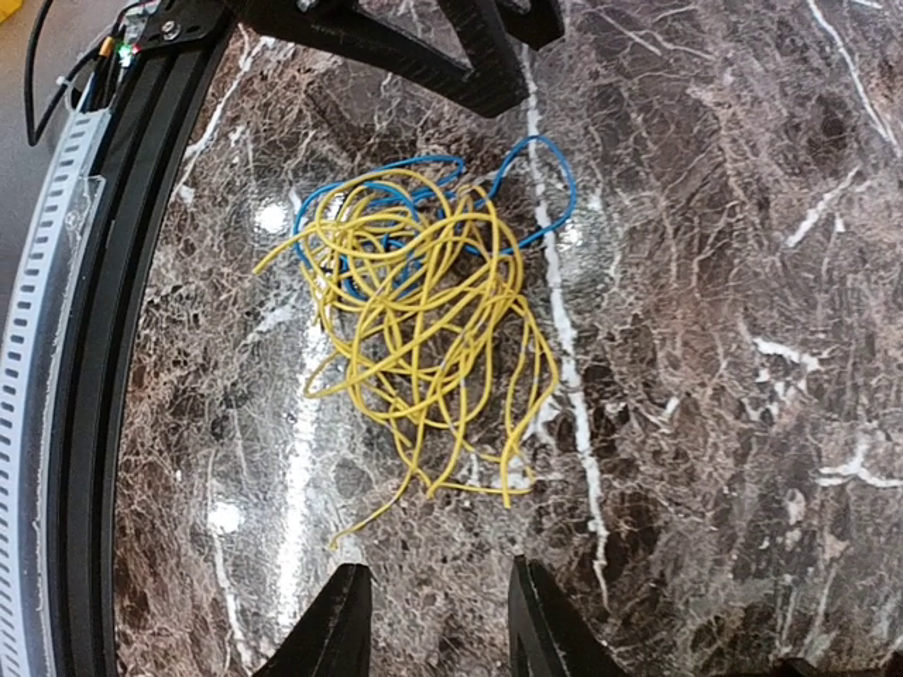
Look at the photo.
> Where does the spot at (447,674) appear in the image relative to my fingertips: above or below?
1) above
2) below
2
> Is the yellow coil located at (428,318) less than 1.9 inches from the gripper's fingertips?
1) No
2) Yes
1
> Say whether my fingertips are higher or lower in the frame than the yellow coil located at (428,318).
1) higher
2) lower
2
